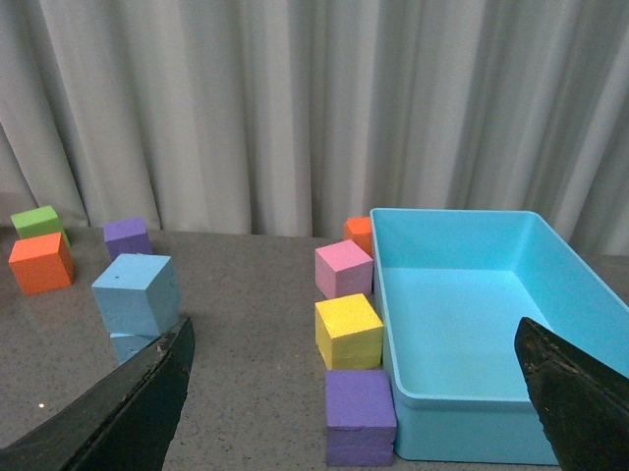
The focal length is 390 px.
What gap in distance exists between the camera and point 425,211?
576 millimetres

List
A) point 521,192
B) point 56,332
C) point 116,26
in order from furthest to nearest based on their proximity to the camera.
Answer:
point 521,192, point 116,26, point 56,332

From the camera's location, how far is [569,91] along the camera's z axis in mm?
585

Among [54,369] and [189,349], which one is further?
[54,369]

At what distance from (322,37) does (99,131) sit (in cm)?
38.2

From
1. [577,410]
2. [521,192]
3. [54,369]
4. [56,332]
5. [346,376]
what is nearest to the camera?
[577,410]

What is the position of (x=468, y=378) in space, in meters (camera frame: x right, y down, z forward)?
(0.169, 0.152, 0.429)

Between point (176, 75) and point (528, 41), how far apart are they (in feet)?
1.699

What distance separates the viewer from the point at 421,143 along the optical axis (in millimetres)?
661

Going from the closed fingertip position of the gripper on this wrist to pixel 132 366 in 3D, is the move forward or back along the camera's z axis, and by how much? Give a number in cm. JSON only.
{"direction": "back", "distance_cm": 2.2}

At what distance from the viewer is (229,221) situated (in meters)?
0.706

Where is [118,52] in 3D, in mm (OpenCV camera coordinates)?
(-292, -280, 576)

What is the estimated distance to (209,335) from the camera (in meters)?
0.492

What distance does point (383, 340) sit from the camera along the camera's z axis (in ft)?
1.354

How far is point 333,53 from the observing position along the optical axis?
0.598m

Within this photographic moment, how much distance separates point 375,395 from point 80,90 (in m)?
0.599

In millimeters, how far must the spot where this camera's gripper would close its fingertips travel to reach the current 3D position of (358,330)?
319

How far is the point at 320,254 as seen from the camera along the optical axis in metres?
0.539

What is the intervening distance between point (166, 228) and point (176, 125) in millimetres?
210

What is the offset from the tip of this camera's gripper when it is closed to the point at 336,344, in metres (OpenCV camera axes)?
(0.015, 0.087, 0.308)

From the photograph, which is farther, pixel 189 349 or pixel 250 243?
pixel 250 243

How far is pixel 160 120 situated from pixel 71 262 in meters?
0.267

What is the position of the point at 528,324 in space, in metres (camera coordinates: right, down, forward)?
(0.052, 0.021, 0.095)

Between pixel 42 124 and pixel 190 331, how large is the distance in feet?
2.334

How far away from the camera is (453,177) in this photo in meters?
0.650

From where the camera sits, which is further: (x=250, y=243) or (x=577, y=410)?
(x=250, y=243)

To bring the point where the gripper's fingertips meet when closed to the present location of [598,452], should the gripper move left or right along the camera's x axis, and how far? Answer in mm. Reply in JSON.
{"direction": "right", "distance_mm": 46}
